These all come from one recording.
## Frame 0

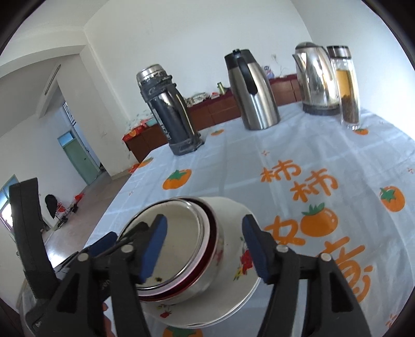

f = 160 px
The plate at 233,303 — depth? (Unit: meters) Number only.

0.10

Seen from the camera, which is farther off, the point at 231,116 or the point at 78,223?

point at 78,223

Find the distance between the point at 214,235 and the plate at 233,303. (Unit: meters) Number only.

0.07

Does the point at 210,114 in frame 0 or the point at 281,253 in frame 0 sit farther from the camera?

point at 210,114 in frame 0

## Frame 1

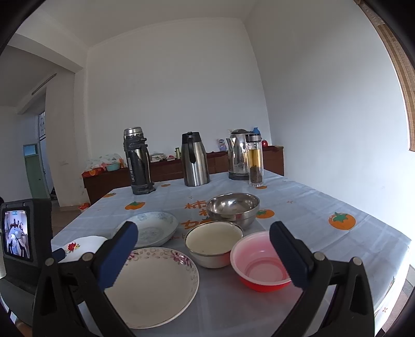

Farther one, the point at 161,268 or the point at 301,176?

point at 301,176

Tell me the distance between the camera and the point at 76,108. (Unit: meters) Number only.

2.38

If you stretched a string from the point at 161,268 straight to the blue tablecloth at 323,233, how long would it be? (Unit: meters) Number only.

0.34

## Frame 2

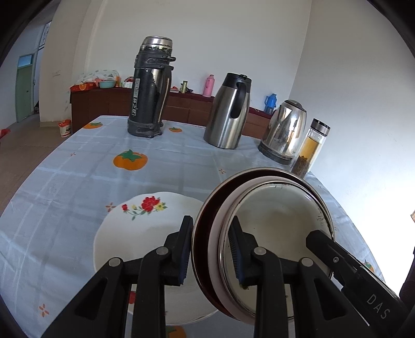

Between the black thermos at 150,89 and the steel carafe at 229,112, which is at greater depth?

steel carafe

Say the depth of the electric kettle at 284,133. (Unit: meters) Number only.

0.54

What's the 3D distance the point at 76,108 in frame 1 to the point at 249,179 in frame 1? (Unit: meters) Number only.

3.73

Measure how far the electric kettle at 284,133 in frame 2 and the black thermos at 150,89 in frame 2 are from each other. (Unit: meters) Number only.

0.49

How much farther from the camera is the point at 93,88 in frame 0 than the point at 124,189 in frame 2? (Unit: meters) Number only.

2.10

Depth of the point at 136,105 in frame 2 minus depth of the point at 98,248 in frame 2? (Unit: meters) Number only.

0.28

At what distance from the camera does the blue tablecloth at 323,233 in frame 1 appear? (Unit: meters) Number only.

0.25

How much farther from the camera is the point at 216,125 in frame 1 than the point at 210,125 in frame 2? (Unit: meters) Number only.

2.19

